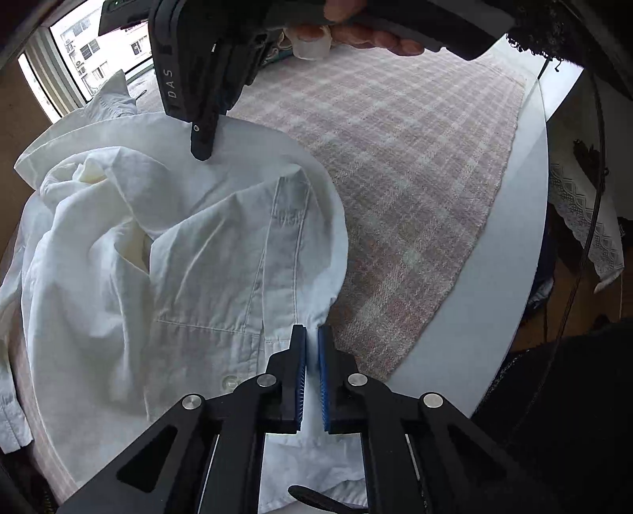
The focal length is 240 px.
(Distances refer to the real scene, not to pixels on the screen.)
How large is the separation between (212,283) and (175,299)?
0.086ft

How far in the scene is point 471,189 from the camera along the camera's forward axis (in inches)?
6.94

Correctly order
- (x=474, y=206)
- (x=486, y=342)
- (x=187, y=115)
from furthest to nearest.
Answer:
(x=474, y=206), (x=486, y=342), (x=187, y=115)

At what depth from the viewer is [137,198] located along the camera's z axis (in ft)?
0.461

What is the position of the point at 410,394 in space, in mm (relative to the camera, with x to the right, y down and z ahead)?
(59, 78, 126)

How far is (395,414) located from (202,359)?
0.111 m

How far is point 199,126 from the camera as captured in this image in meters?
0.129

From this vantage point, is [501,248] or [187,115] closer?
[187,115]

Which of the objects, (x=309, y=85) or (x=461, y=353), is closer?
(x=461, y=353)

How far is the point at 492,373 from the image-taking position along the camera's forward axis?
0.127m

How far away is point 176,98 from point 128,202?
0.087 meters

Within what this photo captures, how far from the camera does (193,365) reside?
0.122 meters

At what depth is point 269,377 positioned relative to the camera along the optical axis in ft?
0.250

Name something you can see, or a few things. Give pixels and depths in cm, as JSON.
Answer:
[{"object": "worktop", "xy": [514, 276], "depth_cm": 14.9}, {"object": "pink-and-white checked cloth", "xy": [395, 178], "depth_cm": 17.8}, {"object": "white shirt", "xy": [158, 257], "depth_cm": 12.9}, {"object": "chest pocket", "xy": [285, 221], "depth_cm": 13.7}]

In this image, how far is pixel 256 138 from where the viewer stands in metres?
0.144

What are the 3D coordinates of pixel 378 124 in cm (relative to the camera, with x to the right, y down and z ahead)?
(6.2, -13.9, 20.1)

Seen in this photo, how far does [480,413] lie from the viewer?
0.117m

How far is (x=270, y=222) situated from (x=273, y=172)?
0.110 ft
